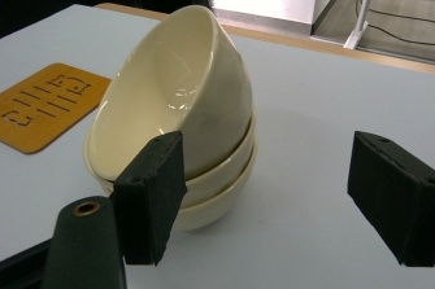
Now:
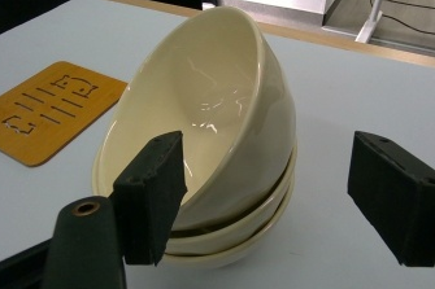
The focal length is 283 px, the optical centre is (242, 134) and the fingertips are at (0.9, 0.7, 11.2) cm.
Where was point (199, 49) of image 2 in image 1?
[177, 43]
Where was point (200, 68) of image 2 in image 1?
[178, 59]
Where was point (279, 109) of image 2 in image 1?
[239, 90]
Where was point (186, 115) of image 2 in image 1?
[166, 100]
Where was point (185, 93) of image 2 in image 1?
[165, 82]
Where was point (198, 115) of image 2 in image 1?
[177, 100]
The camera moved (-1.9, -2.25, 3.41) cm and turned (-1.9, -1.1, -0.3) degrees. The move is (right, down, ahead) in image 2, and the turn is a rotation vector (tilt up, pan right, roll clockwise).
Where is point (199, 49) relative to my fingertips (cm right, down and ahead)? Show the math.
In image 1: (177, 43)
Lens distortion: small
Corrected for the turn = (177, 43) rotated by (1.9, 1.1, 0.3) degrees = (182, 33)
Parallax in x = 182 − 199 = -17 px
Pixels from centre = 182 − 242 = -60 px
Depth = (focal length × move right − pixels from centre × move ahead) ÷ parallax = (283 × (-1.9) − (-60) × 3.41) ÷ (-17) = (-537.7 − (-204.6)) ÷ (-17) = -333.1 ÷ (-17) = 19.6 cm
Right of the camera = (x − centre x) × depth ÷ focal length = (199 − 242) × 19.6 ÷ 283 = -3.0 cm
Down from the camera = (y − centre y) × depth ÷ focal length = (49 − 134) × 19.6 ÷ 283 = -5.9 cm
Offset = (right, down, depth) − fingertips = (-3.0, -5.9, 19.6) − (0.9, 0.7, 11.2) = (-3.9, -6.6, 8.4) cm
Would the fingertips close on that exact spot? no
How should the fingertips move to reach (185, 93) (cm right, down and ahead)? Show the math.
In image 1: (165, 82)
Lens distortion: small
Corrected for the turn = (165, 82) rotated by (1.9, 1.1, 0.3) degrees = (171, 72)
Parallax in y = 72 − 93 = -21 px
Pixels from centre = 72 − 134 = -62 px
Depth = (focal length × move down − pixels from centre × move ahead) ÷ parallax = (283 × (-2.25) − (-62) × 3.41) ÷ (-21) = (-636.75 − (-211.42)) ÷ (-21) = -425.33 ÷ (-21) = 20.3 cm
Right of the camera = (x − centre x) × depth ÷ focal length = (185 − 242) × 20.3 ÷ 283 = -4.1 cm
Down from the camera = (y − centre y) × depth ÷ focal length = (93 − 134) × 20.3 ÷ 283 = -2.9 cm
Offset = (right, down, depth) − fingertips = (-4.1, -2.9, 20.3) − (0.9, 0.7, 11.2) = (-5.0, -3.6, 9.1) cm
Would the fingertips close on that exact spot? no
